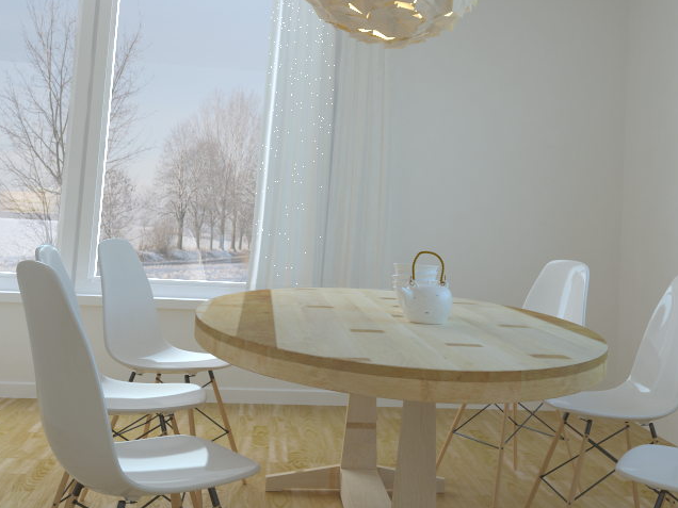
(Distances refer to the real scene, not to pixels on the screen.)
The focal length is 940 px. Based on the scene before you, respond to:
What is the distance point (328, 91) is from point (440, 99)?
2.16 ft

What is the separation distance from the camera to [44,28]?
5239mm

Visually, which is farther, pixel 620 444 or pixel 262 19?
pixel 262 19

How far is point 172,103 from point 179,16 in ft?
1.64

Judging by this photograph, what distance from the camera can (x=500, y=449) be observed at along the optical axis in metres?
3.60

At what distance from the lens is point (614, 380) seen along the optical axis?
5.48 meters

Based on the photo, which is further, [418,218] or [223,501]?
[418,218]

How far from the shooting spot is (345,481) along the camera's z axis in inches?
137

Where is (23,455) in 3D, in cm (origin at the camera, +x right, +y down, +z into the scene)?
(-126, 80, 407)

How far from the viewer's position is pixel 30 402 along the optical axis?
513cm

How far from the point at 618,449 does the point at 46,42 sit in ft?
12.1

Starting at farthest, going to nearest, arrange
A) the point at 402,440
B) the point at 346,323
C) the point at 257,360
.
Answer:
the point at 346,323 → the point at 402,440 → the point at 257,360

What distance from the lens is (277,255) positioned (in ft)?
17.0

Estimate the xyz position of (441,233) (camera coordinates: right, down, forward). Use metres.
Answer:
(0.59, -0.11, 5.37)

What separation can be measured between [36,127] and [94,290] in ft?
3.10

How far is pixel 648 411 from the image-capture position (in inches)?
120

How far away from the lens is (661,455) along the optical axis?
2417mm

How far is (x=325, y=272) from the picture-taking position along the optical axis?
5229mm

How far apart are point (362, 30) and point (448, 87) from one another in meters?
2.39

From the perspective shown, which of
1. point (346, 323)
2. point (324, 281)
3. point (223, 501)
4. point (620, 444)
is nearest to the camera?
point (346, 323)

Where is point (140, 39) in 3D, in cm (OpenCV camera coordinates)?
(-111, -120, 528)

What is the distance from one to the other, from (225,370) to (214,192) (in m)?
0.97

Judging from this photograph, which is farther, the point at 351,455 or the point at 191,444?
the point at 351,455
